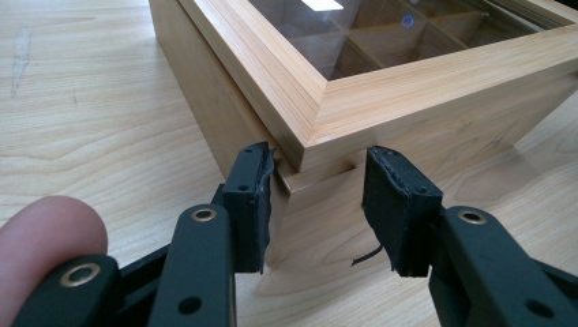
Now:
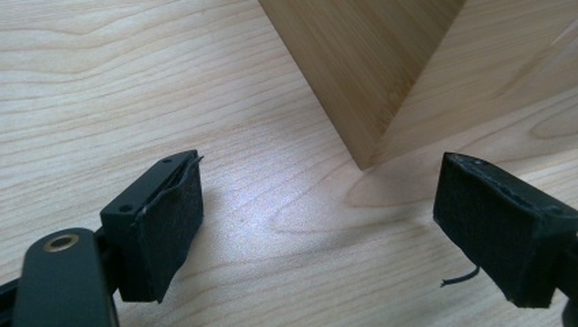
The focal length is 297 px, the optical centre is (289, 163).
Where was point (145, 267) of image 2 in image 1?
on the gripper
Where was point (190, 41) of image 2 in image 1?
[142, 163]
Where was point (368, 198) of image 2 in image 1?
[271, 289]
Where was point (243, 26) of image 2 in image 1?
[185, 149]
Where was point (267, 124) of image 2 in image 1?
hidden
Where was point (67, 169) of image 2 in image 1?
hidden
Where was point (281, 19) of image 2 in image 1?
[213, 148]
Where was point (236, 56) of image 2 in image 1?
[179, 175]
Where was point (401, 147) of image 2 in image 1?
[294, 250]
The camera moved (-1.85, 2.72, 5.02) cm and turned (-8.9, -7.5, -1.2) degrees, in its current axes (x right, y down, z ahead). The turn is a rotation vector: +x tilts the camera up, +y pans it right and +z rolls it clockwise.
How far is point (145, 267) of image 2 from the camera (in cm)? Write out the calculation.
In image 1: it moves with the camera, so can't triangulate
Depth ~ 6.2 cm
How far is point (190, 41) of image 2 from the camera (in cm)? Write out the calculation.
In image 1: (142, 163)
Lens distortion: small
Corrected for the turn = (142, 163) rotated by (8.9, 7.5, 1.2) degrees = (187, 115)
Parallax in y = 115 - 41 = 74 px
Pixels from centre = 115 - 163 = -48 px
Depth = (focal length * move down - pixels from centre * move ahead) / parallax = (297 * 2.72 - (-48) * 5.02) / 74 = (807.84 - (-240.96)) / 74 = 1048.8 / 74 = 14.2 cm
